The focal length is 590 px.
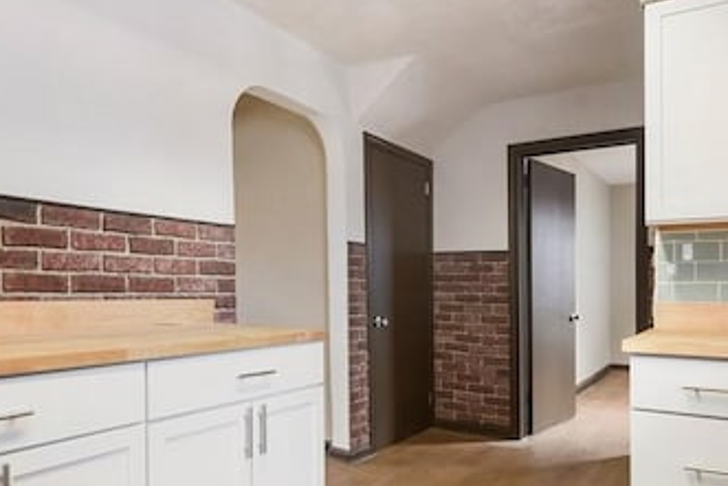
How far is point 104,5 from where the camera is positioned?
2201 mm

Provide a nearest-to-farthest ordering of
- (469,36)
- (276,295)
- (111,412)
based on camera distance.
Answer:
(111,412)
(469,36)
(276,295)

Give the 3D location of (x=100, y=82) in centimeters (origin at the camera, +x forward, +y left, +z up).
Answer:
(217, 92, 56)

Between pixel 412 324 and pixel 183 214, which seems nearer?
pixel 183 214

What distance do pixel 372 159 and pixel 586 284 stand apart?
3480mm

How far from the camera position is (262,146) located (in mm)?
3821

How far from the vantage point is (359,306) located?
360 centimetres

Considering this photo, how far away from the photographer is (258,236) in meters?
3.82

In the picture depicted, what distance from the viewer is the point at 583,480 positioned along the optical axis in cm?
303

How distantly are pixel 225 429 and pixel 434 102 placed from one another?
270cm

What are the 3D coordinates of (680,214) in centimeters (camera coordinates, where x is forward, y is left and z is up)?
(192, -105, 9)

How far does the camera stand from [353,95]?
140 inches

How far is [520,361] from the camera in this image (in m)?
3.96

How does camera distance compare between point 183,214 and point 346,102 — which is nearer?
point 183,214

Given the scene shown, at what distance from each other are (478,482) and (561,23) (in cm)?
239

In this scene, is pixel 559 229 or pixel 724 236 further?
pixel 559 229

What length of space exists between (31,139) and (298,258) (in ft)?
6.12

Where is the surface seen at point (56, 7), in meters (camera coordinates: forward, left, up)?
(2.05, 1.01, 0.77)

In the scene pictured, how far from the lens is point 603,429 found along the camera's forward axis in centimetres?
412

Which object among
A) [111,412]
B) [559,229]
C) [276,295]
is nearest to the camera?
[111,412]

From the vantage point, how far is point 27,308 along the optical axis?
1.86 meters

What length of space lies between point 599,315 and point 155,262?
5612 millimetres

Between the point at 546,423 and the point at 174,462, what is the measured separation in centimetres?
320
